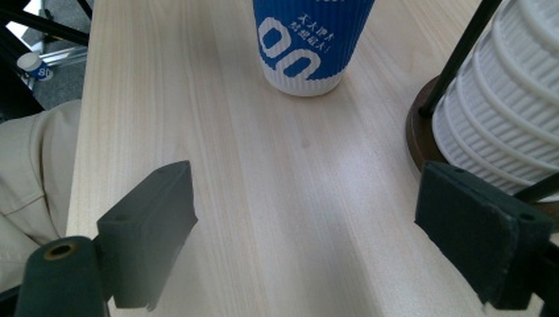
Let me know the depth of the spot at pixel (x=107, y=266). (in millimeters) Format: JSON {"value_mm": 64}
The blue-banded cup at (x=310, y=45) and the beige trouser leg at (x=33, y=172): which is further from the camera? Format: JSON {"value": "beige trouser leg"}
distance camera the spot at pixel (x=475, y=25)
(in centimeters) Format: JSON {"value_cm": 11.8}
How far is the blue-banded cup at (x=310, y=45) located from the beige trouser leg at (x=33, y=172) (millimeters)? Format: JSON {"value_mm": 272}
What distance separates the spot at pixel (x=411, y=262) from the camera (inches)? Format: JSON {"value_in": 5.7}
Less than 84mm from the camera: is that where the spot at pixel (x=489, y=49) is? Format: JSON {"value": false}
